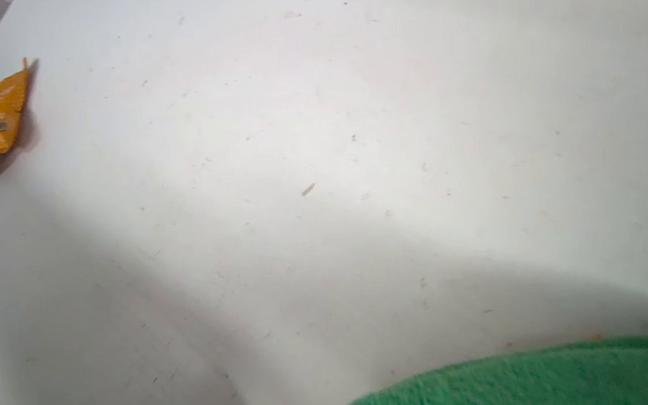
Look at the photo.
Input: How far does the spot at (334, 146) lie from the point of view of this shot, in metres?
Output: 0.184 m
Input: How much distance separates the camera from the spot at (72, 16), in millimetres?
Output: 338 mm
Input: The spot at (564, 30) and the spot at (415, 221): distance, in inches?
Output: 3.6 in
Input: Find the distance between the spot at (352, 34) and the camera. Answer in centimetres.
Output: 20.2 cm
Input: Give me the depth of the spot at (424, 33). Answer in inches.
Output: 7.3 in
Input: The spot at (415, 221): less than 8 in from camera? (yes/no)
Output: yes
